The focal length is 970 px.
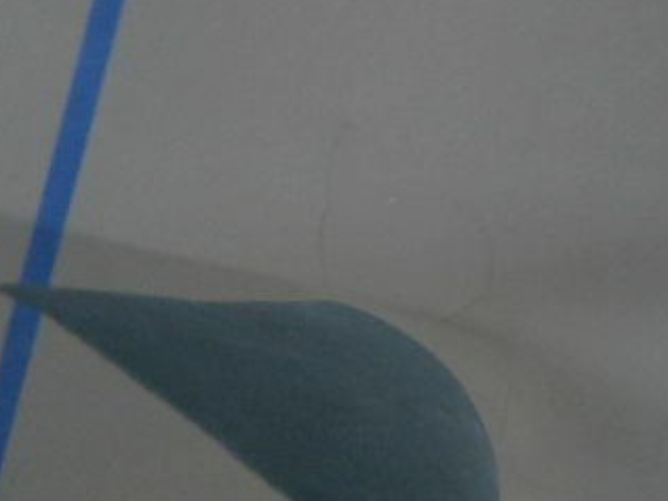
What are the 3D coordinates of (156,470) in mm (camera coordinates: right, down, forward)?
(-66, 82, 372)

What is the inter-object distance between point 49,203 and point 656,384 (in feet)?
0.81

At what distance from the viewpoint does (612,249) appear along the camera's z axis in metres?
0.38

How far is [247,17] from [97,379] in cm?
14.2

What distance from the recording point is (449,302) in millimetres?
376

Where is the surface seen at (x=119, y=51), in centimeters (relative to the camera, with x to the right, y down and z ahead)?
(-7.5, -7.0, 34.5)

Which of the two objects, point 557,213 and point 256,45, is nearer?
point 256,45

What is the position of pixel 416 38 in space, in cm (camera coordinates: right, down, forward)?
(3.0, -7.9, 35.7)

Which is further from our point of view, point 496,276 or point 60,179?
point 496,276

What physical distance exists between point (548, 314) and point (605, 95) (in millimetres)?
89

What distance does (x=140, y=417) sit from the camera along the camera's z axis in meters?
0.37

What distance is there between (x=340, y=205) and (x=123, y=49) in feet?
0.31

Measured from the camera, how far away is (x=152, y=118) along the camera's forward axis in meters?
0.35

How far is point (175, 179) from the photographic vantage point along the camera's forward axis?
35.5cm

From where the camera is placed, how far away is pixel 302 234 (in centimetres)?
36.5

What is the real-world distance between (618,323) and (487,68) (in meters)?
0.12

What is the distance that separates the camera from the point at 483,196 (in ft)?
1.22

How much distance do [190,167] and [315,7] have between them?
2.88 inches

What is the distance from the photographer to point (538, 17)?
14.22 inches

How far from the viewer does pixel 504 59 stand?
0.36 m

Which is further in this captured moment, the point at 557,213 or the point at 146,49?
the point at 557,213
